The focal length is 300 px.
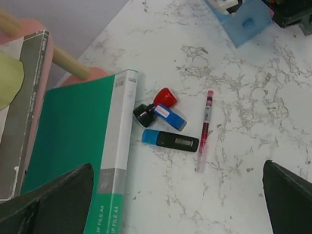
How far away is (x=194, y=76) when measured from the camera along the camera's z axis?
54.4 cm

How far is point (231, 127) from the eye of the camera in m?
0.473

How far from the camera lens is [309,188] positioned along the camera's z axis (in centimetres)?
10.0

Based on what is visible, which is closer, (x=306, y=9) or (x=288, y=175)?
(x=288, y=175)

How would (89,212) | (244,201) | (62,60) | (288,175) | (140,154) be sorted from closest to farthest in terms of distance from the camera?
(288,175), (244,201), (89,212), (140,154), (62,60)

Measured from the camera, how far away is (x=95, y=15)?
0.695 metres

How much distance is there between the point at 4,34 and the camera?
525 mm

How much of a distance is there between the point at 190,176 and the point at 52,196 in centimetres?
39.0

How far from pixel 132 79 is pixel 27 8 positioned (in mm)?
255

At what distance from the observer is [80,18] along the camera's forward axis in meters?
0.682

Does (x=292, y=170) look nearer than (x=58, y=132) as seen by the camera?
Yes

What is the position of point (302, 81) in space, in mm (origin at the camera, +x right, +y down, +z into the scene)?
(224, -55, 439)

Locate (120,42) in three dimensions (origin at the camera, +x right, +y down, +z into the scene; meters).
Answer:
(-0.077, -0.164, 0.676)

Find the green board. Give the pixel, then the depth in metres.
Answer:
(77, 138), 0.585 metres

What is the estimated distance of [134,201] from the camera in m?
0.516

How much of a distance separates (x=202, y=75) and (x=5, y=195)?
0.358 meters

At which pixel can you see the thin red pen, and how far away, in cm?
(204,129), 48.6 cm

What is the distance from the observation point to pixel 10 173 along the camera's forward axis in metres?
0.384

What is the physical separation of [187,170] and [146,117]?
11.9 cm
